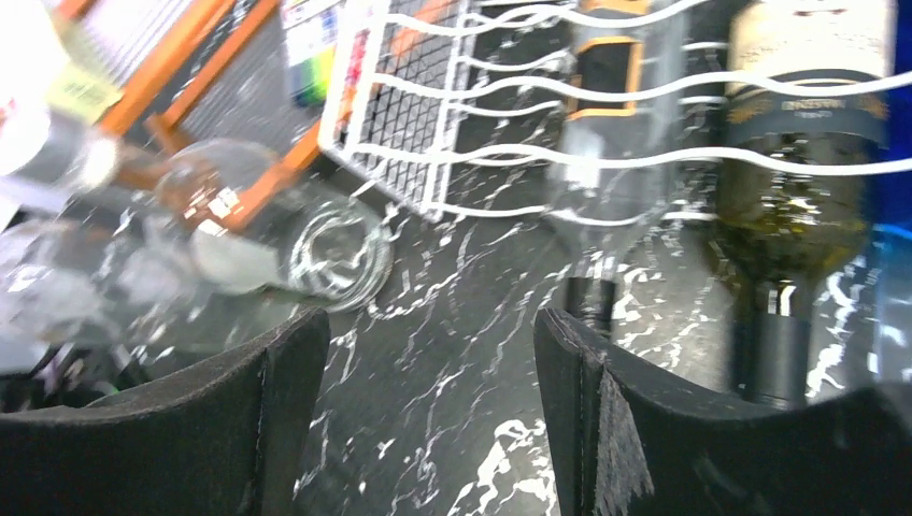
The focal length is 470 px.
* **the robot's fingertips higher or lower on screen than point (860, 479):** higher
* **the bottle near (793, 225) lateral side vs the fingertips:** right
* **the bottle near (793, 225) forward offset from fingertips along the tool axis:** 8 cm
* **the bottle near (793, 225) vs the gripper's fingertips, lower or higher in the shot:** higher
